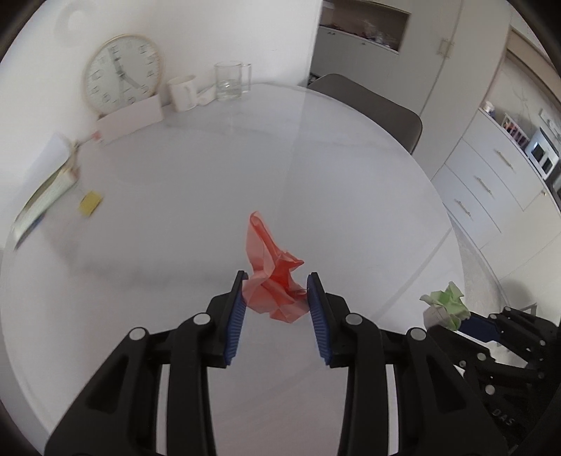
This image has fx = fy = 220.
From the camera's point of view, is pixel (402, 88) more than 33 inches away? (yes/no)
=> Yes.
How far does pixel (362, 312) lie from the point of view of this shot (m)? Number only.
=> 0.271
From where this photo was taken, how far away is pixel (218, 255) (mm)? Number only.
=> 297
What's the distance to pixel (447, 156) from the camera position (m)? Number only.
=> 1.259
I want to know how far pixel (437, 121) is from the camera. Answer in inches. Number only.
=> 47.1
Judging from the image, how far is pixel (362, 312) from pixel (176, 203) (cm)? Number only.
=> 33.6
